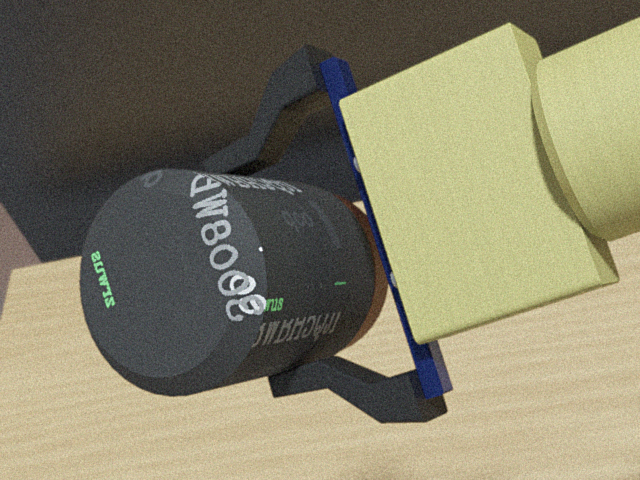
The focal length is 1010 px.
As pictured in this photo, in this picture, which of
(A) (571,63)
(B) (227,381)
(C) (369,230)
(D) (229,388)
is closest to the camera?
(A) (571,63)

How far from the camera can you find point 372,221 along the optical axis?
288 millimetres

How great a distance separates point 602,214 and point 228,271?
9.5cm

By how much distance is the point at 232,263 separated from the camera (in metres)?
0.259

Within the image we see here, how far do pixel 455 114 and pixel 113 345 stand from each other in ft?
0.367

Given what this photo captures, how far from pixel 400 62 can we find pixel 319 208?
448mm

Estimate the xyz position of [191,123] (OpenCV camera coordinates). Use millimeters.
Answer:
(-98, -89, 770)

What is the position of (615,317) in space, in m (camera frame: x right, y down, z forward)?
(0.185, 0.049, 0.633)

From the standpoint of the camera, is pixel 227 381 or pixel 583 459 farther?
pixel 583 459

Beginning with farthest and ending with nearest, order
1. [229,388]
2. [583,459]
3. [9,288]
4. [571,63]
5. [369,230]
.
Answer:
[9,288], [229,388], [583,459], [369,230], [571,63]

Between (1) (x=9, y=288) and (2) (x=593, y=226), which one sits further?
(1) (x=9, y=288)

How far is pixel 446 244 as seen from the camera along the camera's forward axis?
0.882 ft

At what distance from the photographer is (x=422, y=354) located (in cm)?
28.1

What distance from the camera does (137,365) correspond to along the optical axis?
0.896 feet

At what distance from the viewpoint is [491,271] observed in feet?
0.864

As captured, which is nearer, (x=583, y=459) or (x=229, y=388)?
(x=583, y=459)

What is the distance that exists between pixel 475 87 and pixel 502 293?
5.4 cm

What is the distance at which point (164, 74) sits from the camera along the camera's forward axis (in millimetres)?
735

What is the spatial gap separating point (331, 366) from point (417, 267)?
42 mm

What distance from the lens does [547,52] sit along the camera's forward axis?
2.405 ft

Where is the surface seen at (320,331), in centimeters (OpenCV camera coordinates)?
(0.0, 2.7, 29.8)

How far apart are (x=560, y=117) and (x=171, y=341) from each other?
115 mm

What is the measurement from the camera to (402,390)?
0.913 ft
